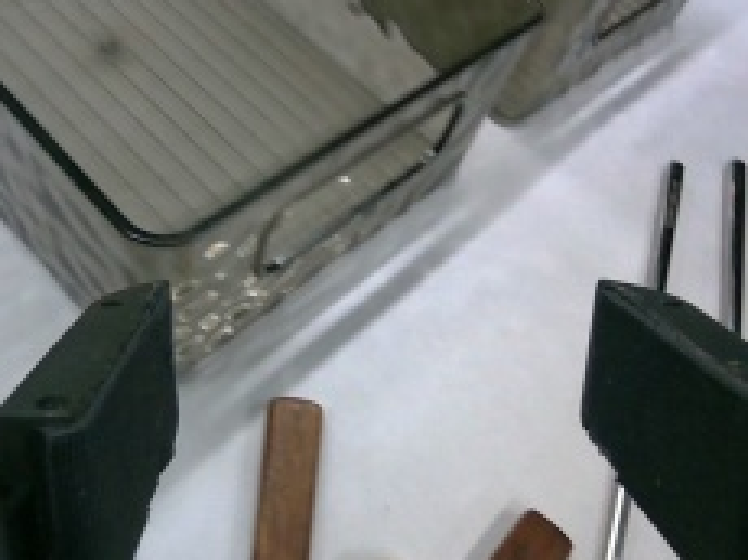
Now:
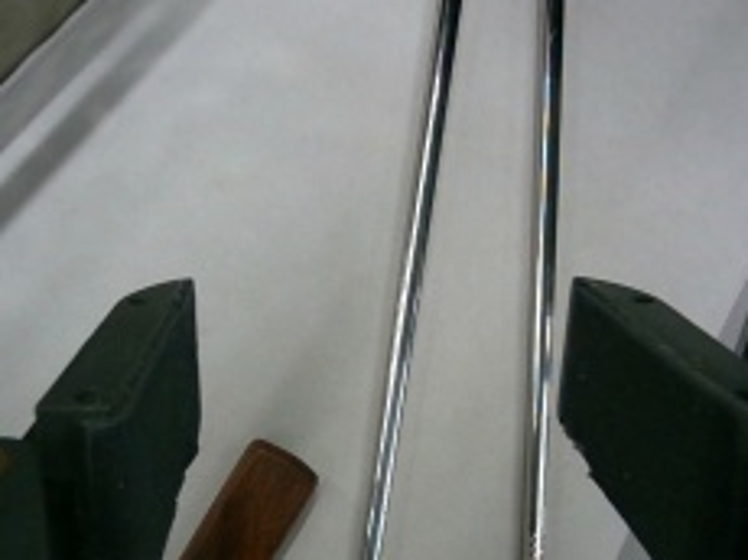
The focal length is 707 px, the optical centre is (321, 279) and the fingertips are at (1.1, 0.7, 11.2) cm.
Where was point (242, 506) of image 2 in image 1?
[522, 552]
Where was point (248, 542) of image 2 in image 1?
out of view
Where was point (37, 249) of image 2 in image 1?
[382, 349]
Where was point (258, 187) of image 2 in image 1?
[529, 341]
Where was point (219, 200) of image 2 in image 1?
[503, 344]
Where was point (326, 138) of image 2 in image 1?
[576, 318]
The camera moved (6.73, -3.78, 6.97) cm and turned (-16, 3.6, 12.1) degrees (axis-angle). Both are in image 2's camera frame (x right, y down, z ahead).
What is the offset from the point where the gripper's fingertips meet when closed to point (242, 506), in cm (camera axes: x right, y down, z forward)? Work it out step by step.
Same point in image 1: (522, 552)
Lens distortion: small
Corrected for the turn = (522, 552) rotated by (16, -3.6, -12.1) degrees = (494, 302)
Disparity in x = 494 - 242 = 252 px
Pixels from centre = 494 - 321 = 173 px
Depth = (focal length · move right - pixels from centre · move ahead) / disparity = (707 · 6.73 - 173 · 6.97) / 252 = (4758.11 - 1205.81) / 252 = 3552.3 / 252 = 14.1 cm
Right of the camera = (x - centre x) · depth / focal length = (242 - 321) · 14.1 / 707 = -1.6 cm
Down from the camera = (y - centre y) · depth / focal length = (506 - 279) · 14.1 / 707 = 4.5 cm
From the fingertips = (right, down, depth) - fingertips = (-1.6, 4.5, 14.1) - (1.1, 0.7, 11.2) = (-2.7, 3.8, 2.9) cm
Would closing now pinch that exact spot? no
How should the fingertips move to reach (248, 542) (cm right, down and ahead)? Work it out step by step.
Same point in image 1: out of view, so can't triangulate
Estimated depth ≈ 13.7 cm
Right of the camera = (x - centre x) · depth / focal length = (248 - 321) · 13.7 / 707 = -1.4 cm
Down from the camera = (y - centre y) · depth / focal length = (542 - 279) · 13.7 / 707 = 5.1 cm
From the fingertips = (right, down, depth) - fingertips = (-1.4, 5.1, 13.7) - (1.1, 0.7, 11.2) = (-2.5, 4.4, 2.5) cm
Would closing now pinch that exact spot? no
